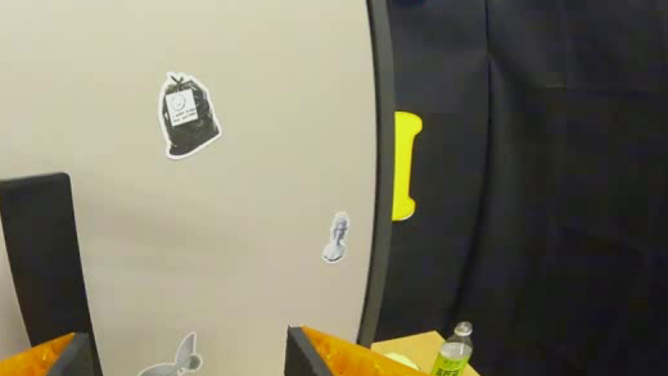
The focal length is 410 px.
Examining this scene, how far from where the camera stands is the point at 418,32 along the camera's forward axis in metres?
0.94

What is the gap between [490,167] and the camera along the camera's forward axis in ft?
3.62

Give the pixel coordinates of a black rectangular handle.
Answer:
[48,285]

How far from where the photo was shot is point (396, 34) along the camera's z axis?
92.1cm

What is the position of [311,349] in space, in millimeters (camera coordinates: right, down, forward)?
(-4, 65, 136)

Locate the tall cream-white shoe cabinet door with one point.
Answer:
(150, 144)

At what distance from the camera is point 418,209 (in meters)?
1.05

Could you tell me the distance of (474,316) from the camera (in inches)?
45.65

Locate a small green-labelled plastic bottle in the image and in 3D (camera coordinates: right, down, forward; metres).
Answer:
(454, 356), at (0.241, 0.336, 0.657)

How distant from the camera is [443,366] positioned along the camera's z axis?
66.8 cm

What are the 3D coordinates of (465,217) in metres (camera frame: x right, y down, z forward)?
(0.375, 0.098, 1.113)

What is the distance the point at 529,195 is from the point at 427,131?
37.5cm

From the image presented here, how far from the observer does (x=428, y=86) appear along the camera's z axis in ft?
3.22

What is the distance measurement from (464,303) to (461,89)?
27.31 inches

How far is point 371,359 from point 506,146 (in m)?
1.06

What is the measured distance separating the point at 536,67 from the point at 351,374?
1.10 m

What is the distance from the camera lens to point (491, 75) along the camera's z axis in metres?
1.04
